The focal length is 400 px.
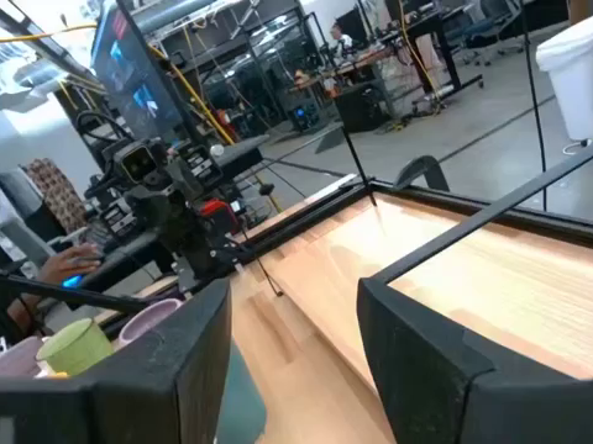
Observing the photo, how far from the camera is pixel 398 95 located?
449.9 cm

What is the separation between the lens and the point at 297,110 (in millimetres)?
4997

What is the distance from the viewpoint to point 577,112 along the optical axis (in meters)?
2.409

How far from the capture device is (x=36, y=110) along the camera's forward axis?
3606mm

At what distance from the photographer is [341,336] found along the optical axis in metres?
0.384

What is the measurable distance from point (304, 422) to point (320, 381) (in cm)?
4.8

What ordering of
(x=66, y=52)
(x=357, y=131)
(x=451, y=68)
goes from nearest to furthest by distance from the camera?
(x=66, y=52) < (x=451, y=68) < (x=357, y=131)

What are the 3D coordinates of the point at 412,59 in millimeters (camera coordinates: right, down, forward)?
(1196, -1698, 4276)

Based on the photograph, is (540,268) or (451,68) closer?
(540,268)

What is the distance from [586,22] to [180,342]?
303.0 centimetres

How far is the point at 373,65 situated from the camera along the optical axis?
4.426 metres

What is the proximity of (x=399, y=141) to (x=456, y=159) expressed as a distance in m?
1.075

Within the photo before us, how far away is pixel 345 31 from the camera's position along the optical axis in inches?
179.56

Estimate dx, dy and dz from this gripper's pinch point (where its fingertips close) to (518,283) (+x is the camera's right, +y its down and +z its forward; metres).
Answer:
(0.187, 0.033, 0.245)

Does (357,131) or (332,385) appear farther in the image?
(357,131)

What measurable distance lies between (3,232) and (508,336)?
12.065ft

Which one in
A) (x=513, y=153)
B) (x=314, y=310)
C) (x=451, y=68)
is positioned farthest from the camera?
(x=451, y=68)

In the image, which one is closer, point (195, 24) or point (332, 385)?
point (332, 385)

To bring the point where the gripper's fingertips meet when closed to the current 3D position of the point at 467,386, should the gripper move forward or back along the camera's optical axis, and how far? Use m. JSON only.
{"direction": "back", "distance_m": 0.046}

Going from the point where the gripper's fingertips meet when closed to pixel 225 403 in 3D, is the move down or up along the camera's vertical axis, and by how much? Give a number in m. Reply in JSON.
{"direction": "down", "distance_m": 0.144}

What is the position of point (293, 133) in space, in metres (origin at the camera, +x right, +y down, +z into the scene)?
(-0.052, -1.142, 5.186)

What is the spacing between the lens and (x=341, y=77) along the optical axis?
184.99 inches

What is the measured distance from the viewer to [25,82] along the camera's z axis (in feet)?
11.616

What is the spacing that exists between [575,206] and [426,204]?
1.694 m

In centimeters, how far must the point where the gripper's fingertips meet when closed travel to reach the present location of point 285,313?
45.0

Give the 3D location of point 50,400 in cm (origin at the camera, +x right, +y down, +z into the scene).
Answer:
(-2.2, 1.6, 3.3)

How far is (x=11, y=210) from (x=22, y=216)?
105mm
